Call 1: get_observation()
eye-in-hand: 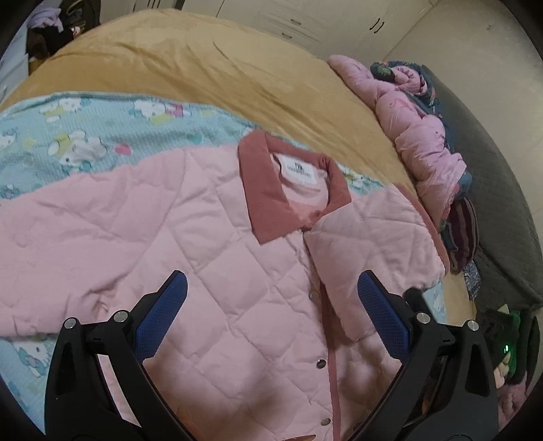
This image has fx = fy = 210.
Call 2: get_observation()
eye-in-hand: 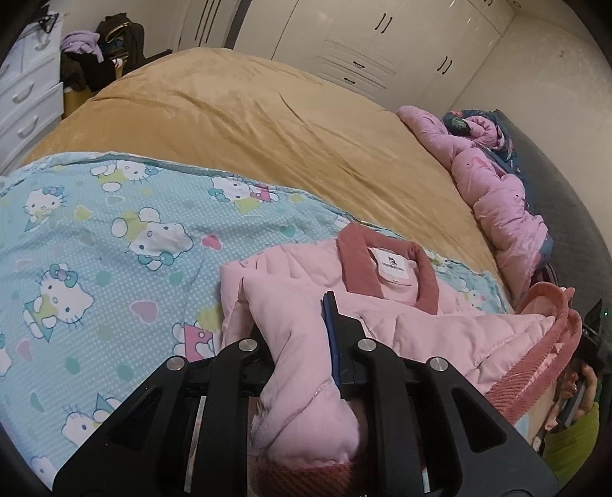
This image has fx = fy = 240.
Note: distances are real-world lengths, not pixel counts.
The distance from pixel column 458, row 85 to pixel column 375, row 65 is 103.9 cm.
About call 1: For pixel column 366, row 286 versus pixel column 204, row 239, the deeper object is pixel column 204, row 239.
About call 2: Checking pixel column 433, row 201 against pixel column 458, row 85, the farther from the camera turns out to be pixel column 458, row 85.
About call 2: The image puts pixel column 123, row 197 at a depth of 28.0 cm.
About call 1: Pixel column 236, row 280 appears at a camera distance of 23.7 cm.
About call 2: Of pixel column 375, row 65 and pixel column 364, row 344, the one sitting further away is pixel column 375, row 65.
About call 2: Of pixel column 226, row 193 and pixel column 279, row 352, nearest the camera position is pixel column 279, row 352.
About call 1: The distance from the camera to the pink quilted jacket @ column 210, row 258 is 23.3 cm.
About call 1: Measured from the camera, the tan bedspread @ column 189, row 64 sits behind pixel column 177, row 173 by 18.3 cm.
